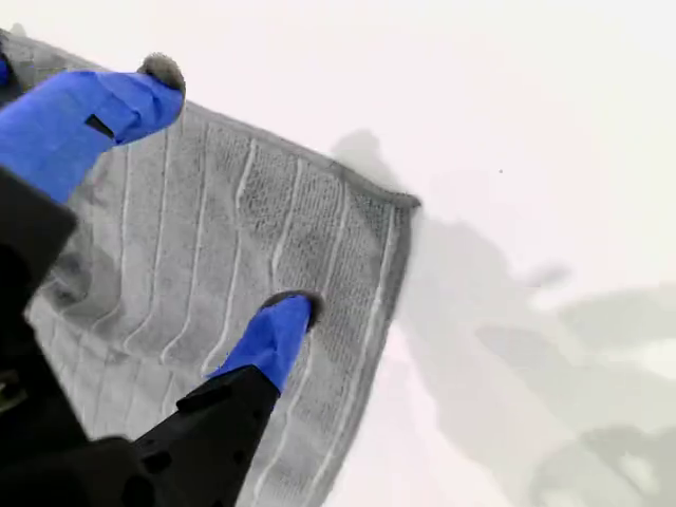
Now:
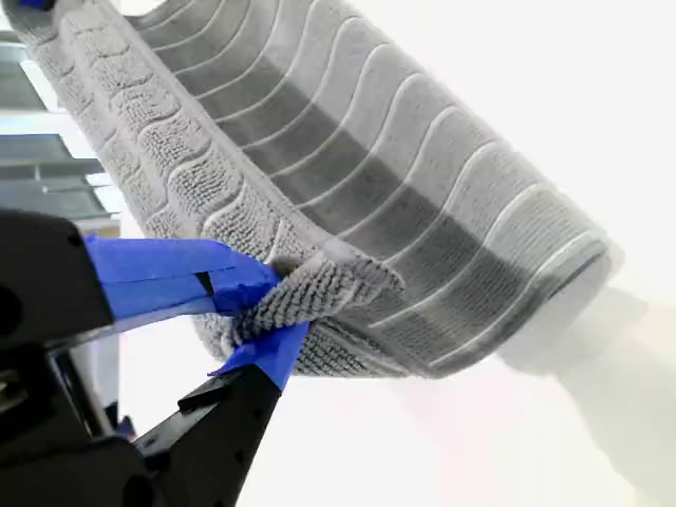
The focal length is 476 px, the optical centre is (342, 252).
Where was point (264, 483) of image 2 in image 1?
out of view
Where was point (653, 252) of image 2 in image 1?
[426, 404]
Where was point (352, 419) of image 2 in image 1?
out of view
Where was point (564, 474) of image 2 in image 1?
out of view
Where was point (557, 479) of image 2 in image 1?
out of view
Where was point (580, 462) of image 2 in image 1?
out of view
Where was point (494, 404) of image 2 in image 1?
out of view
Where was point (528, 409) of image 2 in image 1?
out of view
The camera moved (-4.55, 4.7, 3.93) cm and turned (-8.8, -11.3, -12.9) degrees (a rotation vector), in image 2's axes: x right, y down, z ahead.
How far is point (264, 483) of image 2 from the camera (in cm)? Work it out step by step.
Match in image 1: out of view, so can't triangulate
Estimated depth ≈ 41.8 cm
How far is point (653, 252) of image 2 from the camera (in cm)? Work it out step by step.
Match in image 1: (426, 404)
Lens distortion: small
Without the rotation = (426, 404) rotated by (8.8, 11.3, 12.9) degrees = (492, 358)
Disparity in x = 492 - 653 = -161 px
Pixels from centre = 492 - 342 = 150 px
Depth = (focal length * move right - pixels from centre * move ahead) / disparity = (476 * (-4.55) - 150 * 3.93) / (-161) = (-2165.8 - 589.5) / (-161) = -2755.3 / (-161) = 17.1 cm
